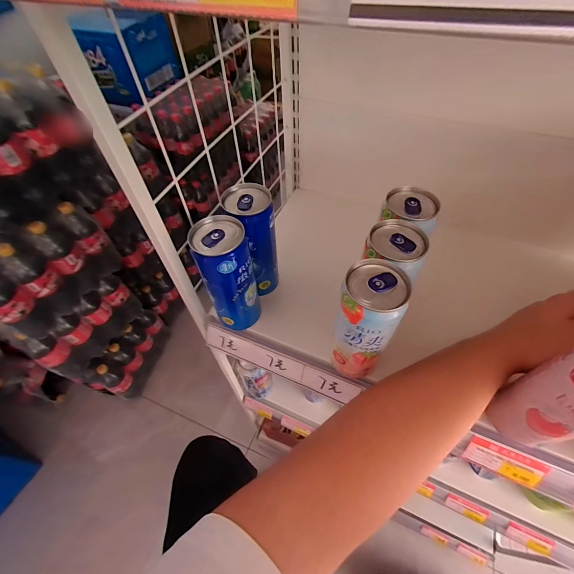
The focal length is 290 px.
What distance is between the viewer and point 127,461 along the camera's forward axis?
107.6 centimetres

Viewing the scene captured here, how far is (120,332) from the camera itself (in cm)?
102.7

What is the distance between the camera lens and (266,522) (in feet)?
0.652

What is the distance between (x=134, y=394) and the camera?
1.144 m

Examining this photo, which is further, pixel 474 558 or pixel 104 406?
pixel 104 406

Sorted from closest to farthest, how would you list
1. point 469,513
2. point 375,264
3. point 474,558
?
point 375,264 < point 469,513 < point 474,558

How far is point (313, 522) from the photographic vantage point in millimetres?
205

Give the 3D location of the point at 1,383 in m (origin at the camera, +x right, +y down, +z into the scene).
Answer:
(-0.953, 0.323, 0.975)

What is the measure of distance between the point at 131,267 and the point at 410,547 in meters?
1.234

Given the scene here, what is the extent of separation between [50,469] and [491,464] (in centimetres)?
132.5

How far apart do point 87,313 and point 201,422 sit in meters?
0.614

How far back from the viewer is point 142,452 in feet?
3.584

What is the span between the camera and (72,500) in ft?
3.323

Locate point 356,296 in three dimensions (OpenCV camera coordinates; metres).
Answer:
(0.055, 0.008, 0.233)

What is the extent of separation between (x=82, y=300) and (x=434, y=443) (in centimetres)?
95.2

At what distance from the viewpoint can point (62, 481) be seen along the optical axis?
3.265 ft

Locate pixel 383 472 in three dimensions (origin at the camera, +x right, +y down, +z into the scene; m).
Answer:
(0.076, 0.146, 0.230)

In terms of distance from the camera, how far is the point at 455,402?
0.832 ft

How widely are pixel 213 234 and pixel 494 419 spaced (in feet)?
1.121

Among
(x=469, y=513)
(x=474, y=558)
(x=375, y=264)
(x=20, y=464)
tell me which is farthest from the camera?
(x=20, y=464)

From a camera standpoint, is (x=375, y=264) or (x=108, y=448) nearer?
(x=375, y=264)

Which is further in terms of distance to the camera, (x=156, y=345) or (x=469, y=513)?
(x=156, y=345)

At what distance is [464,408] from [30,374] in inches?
50.83
